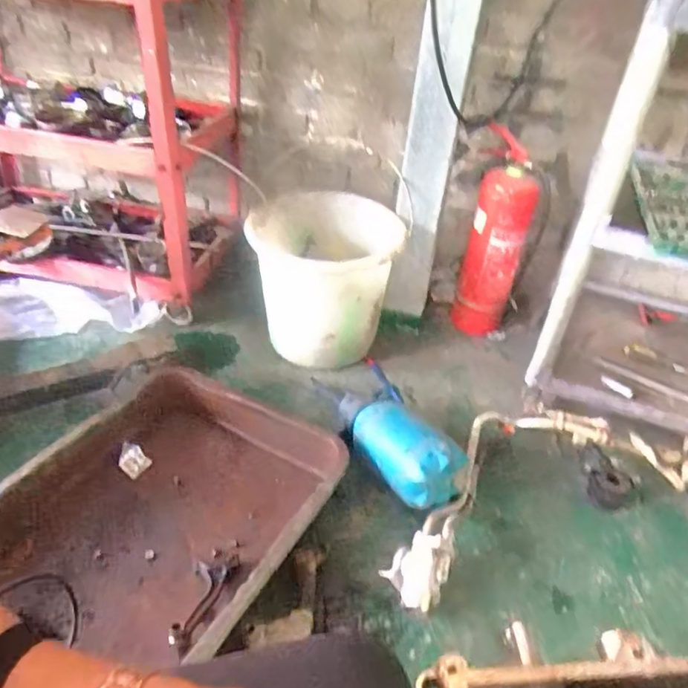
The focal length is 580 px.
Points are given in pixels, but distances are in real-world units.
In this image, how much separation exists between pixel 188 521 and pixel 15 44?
1.202 meters

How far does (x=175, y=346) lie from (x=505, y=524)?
0.722 m

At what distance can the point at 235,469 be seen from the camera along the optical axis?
43.13 inches

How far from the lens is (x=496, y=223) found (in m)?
1.329

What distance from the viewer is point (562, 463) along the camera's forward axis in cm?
111.9

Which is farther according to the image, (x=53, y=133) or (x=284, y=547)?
(x=53, y=133)

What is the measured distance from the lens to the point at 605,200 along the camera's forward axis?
952 millimetres

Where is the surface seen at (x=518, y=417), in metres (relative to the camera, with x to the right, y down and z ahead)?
(0.337, 0.143, 1.125)

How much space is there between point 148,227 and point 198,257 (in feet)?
0.742

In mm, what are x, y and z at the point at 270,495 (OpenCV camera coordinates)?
(-134, 278, 1064)

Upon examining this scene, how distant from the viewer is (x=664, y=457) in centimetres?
109.4

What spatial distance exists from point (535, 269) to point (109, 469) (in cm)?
108.2

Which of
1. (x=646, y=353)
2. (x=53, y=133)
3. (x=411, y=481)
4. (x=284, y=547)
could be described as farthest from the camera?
(x=646, y=353)

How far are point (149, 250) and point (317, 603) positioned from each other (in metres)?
0.917

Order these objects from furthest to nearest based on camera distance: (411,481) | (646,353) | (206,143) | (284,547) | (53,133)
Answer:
(206,143) → (646,353) → (53,133) → (411,481) → (284,547)

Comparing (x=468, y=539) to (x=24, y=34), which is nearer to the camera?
(x=468, y=539)

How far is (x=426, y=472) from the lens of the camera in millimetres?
960

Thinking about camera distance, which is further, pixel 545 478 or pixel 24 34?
pixel 24 34

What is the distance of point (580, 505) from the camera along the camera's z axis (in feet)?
3.506

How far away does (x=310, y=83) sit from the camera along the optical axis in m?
1.409

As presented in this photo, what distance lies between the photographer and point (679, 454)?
109.8 centimetres

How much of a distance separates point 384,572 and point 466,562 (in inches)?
7.57

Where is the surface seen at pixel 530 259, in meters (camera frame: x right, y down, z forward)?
(0.462, -0.209, 1.446)
